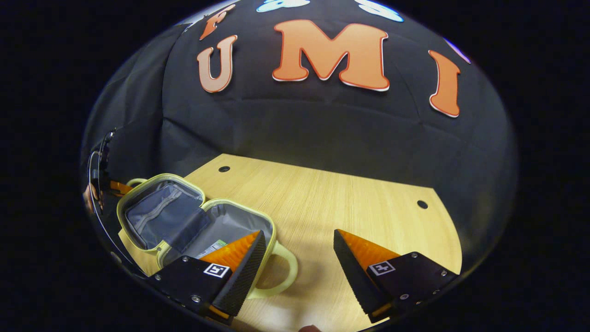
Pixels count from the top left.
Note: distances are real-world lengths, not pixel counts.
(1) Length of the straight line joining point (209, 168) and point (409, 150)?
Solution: 32.9 inches.
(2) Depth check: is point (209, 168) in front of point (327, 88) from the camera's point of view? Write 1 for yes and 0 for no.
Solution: 0
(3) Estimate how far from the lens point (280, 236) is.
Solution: 13.3 inches.
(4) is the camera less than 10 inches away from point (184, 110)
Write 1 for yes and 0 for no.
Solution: 0
